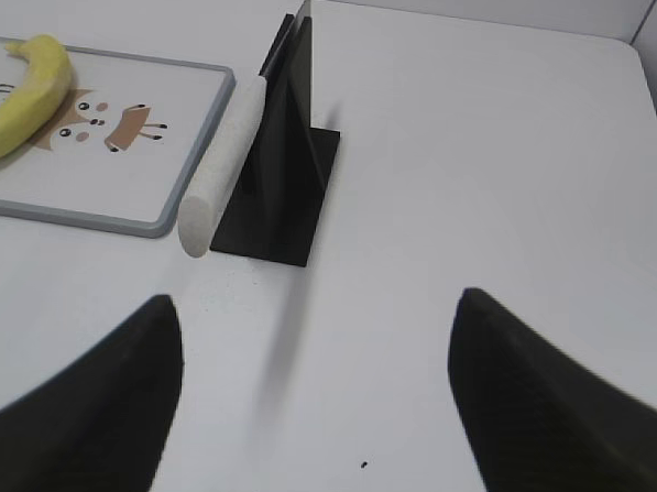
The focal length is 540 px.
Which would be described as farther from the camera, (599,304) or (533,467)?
(599,304)

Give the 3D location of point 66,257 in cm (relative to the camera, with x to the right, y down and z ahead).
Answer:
(-20.2, 0.8, 41.8)

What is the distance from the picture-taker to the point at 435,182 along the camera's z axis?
482mm

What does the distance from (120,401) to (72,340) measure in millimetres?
326

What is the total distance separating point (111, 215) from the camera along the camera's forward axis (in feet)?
1.432

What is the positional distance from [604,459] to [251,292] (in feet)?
1.162

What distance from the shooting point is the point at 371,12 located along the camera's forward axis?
643 millimetres

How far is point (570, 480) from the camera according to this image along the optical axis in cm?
7.2

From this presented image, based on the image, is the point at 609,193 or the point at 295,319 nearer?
the point at 295,319

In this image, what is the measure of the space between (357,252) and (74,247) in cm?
22.2

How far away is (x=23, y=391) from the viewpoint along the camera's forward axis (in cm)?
35.6

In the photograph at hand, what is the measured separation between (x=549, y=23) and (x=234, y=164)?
514 mm

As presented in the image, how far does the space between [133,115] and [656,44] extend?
0.576m

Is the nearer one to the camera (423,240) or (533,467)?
(533,467)

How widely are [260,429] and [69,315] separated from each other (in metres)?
0.161

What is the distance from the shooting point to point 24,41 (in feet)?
1.840

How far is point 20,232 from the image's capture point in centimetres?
43.1

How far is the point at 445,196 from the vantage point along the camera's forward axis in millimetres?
473

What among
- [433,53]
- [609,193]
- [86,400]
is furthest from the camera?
[433,53]

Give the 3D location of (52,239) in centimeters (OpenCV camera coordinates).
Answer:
(-21.8, -0.5, 42.8)

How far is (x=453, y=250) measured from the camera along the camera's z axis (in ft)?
1.437

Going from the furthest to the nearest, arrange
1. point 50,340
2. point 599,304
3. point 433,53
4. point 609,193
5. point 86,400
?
point 433,53, point 609,193, point 599,304, point 50,340, point 86,400

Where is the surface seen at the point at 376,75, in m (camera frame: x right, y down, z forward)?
(0.052, -0.183, 0.572)
